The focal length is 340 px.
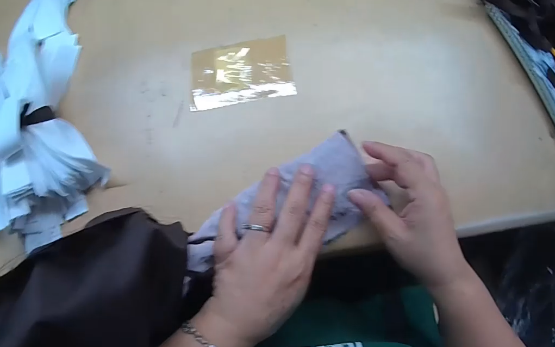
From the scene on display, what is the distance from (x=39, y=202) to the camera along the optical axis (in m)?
0.305

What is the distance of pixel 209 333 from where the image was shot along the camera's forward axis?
0.750 ft

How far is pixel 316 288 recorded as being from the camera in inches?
14.26

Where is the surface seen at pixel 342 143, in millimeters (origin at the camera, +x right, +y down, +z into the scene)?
(56, -27, 289)

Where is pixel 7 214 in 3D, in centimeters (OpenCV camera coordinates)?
(-27.6, 2.8, 26.0)

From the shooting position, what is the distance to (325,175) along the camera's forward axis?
0.945 feet

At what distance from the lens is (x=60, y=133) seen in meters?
0.307

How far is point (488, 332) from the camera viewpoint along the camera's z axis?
0.697 feet

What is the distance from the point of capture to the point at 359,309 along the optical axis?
0.348 metres

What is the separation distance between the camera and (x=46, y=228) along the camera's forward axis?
0.307 m

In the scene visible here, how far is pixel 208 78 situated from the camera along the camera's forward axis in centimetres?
33.5
